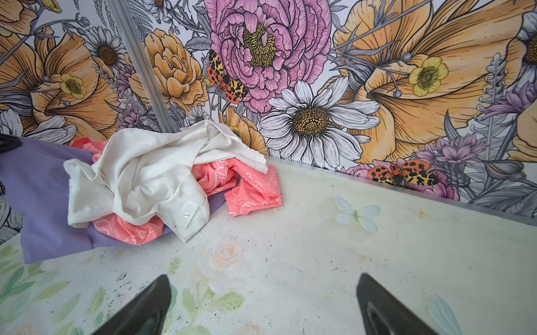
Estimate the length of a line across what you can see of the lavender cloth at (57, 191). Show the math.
Physical size ≈ 20.2 cm
Edge pixels: (42, 141), (76, 252)
Apparent size = √((76 - 42)² + (252 - 141)²) = 116 px
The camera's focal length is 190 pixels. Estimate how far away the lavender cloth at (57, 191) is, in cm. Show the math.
Depth = focal length · physical size / apparent size = 190 · 20.2 / 116 = 33.1 cm
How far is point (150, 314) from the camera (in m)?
0.076
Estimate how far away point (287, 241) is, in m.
0.410
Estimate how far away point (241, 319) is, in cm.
31.5
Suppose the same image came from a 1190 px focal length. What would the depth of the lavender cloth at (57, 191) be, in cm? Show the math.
Depth = focal length · physical size / apparent size = 1190 · 20.2 / 116 = 207.2 cm
